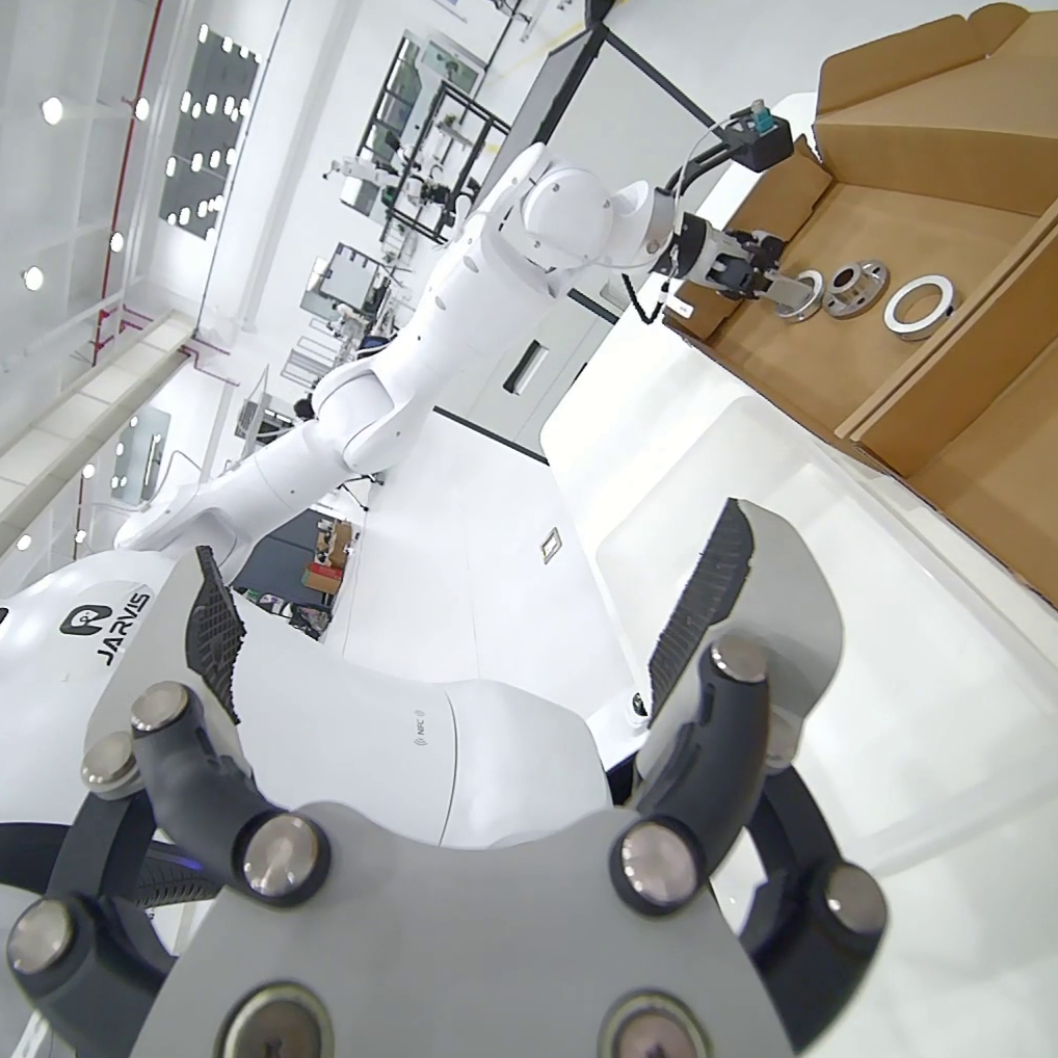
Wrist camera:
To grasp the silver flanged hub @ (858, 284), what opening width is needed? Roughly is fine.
6 cm

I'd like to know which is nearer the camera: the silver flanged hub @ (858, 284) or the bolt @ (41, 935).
the bolt

